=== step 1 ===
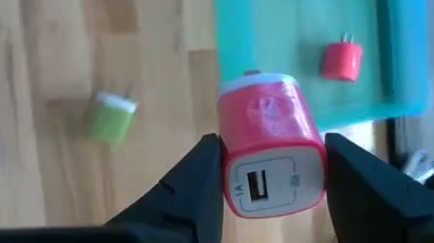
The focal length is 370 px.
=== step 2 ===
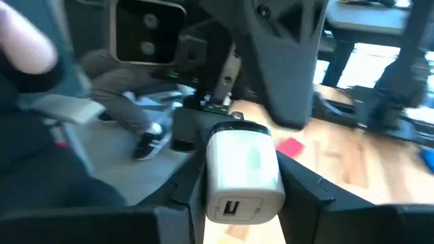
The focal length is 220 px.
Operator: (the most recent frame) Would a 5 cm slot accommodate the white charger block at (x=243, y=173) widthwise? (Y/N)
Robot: Y.
